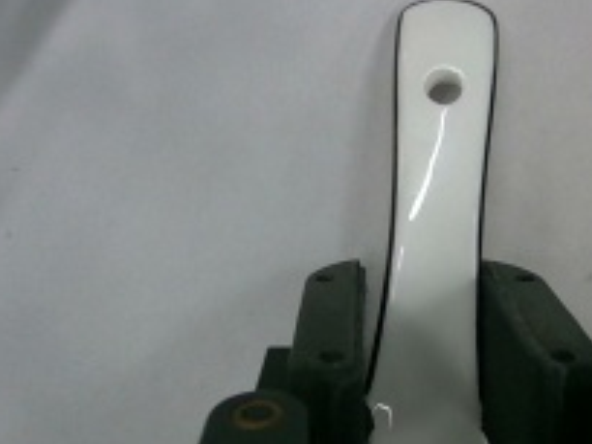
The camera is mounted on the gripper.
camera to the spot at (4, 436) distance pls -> 11.3 centimeters or so.
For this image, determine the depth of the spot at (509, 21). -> 11.4 centimeters from the camera.
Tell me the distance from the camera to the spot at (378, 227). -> I'd estimate 10.6 centimeters.
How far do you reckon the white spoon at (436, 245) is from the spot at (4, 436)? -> About 8.2 centimeters apart.
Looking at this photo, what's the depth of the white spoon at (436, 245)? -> Its depth is about 9.3 centimeters.
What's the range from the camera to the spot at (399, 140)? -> 10.3 centimeters.
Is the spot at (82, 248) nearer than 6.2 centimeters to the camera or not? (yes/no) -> no
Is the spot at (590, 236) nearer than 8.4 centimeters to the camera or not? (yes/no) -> no
